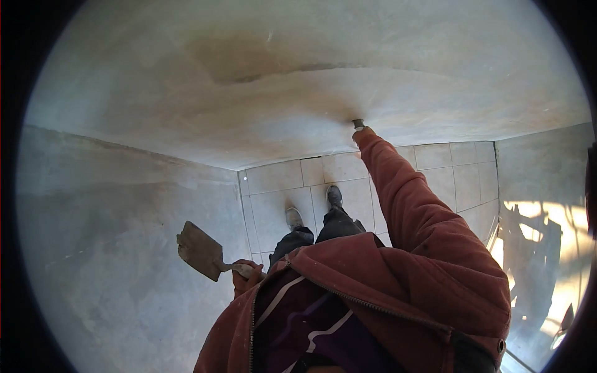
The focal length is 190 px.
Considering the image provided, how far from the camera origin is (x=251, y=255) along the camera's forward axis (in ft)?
4.08

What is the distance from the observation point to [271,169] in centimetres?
122.5

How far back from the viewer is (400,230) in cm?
23.0

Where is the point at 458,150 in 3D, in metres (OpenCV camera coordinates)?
(1.302, -0.352, 1.255)

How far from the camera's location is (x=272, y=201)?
124.0cm

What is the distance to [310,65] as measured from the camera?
0.814 ft

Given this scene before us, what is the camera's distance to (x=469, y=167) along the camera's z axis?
1251 millimetres

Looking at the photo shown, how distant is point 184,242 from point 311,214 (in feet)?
3.20

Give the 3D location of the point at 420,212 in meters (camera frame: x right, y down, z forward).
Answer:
(0.137, 0.027, 0.203)

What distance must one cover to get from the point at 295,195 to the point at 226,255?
582 millimetres

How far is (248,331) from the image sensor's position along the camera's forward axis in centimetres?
16.4

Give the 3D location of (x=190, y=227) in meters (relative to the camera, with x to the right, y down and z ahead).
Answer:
(-0.237, 0.073, 0.326)

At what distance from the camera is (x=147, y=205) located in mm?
391

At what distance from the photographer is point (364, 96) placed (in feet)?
1.25
